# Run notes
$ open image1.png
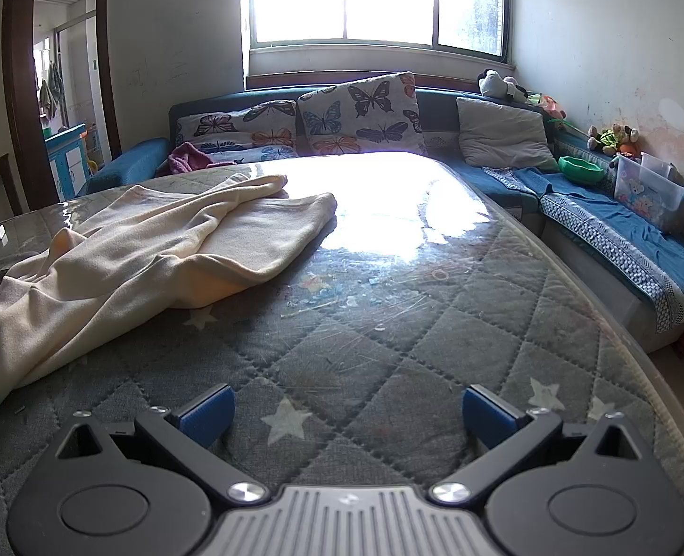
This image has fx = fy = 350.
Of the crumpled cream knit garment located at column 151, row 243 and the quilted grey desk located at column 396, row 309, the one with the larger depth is the crumpled cream knit garment.
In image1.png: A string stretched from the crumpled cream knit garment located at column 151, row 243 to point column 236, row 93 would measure 188 centimetres.
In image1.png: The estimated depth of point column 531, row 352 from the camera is 19 centimetres.
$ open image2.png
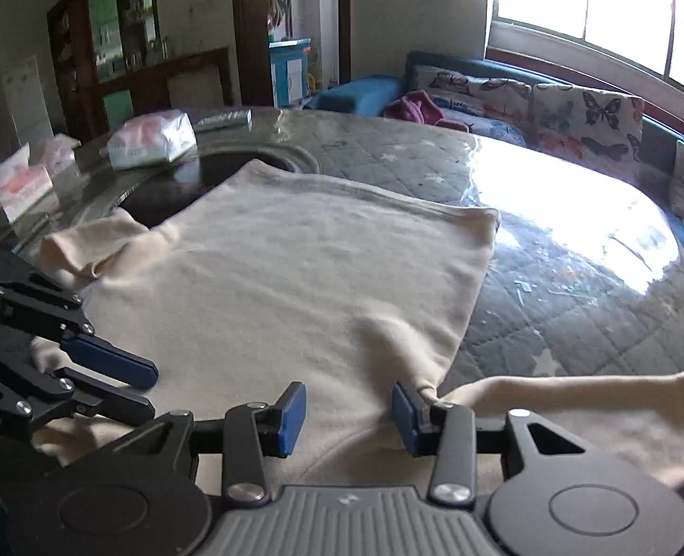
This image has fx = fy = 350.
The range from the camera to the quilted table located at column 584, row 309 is 23 centimetres.
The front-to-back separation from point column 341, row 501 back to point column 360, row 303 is 18 centimetres.
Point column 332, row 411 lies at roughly 17 centimetres from the camera.
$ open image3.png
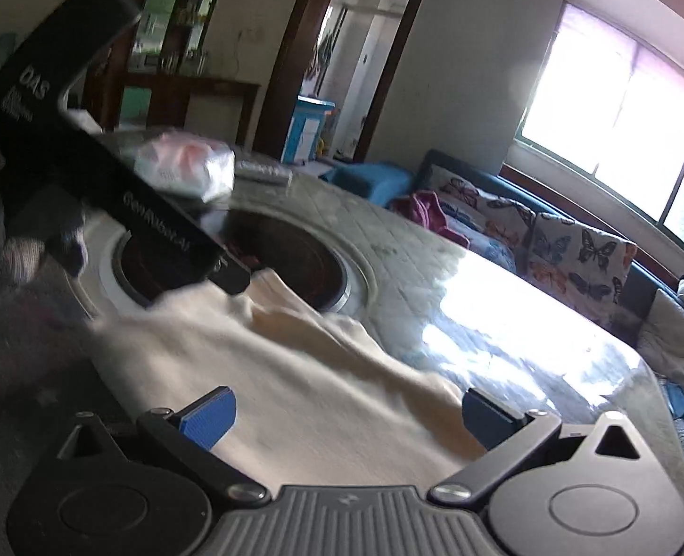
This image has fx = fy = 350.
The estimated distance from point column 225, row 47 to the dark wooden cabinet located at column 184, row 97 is 53 centimetres.
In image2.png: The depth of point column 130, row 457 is 6 centimetres.
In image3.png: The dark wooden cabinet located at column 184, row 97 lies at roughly 244 centimetres from the camera.
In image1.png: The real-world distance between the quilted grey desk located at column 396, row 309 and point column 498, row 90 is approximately 231 centimetres.
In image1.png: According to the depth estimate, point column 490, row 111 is 181 centimetres from the camera.
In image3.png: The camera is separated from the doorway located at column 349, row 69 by 399 centimetres.
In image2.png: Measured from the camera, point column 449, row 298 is 23 centimetres away.
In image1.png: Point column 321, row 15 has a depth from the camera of 218 centimetres.
